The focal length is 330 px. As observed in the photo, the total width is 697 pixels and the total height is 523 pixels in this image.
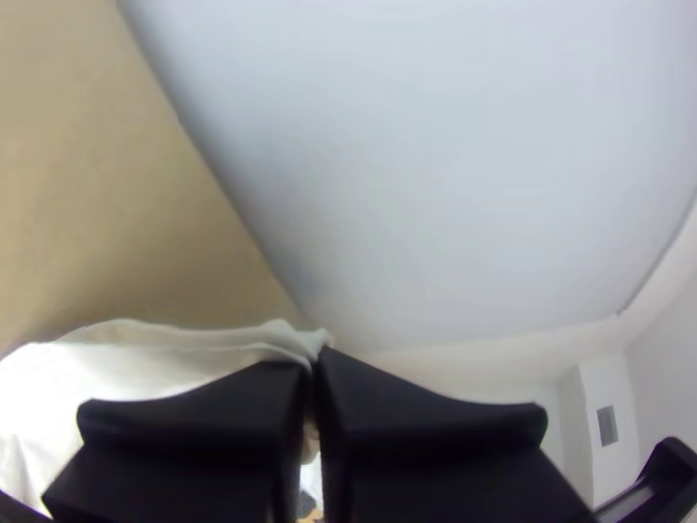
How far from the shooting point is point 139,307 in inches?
9.29

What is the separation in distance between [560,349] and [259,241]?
1447mm

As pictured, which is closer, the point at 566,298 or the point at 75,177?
the point at 75,177

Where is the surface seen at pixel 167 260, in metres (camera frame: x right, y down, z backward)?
(-0.168, -0.002, -0.281)

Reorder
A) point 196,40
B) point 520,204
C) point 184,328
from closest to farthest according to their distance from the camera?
point 184,328, point 196,40, point 520,204

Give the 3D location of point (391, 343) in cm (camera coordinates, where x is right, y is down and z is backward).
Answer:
(16.5, 30.5, -122.3)

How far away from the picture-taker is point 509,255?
0.797 meters

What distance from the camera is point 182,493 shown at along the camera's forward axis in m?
0.034

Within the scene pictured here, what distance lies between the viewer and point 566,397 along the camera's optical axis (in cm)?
167.6

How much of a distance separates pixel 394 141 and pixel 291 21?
26.6 cm

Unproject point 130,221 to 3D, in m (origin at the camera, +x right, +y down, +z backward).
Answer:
(-0.180, -0.035, -0.234)

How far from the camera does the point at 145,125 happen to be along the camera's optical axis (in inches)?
10.00

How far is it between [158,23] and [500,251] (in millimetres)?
862

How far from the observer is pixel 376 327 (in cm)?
112.7

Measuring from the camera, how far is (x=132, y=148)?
236 mm

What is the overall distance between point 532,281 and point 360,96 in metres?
0.743

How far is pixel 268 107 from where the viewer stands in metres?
0.500

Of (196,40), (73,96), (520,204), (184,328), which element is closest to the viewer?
(73,96)

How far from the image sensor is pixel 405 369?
146.7 cm

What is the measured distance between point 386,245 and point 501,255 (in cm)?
30.8

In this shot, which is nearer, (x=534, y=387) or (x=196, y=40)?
(x=196, y=40)

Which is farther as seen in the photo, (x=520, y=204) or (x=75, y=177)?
(x=520, y=204)

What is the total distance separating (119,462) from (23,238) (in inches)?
7.59
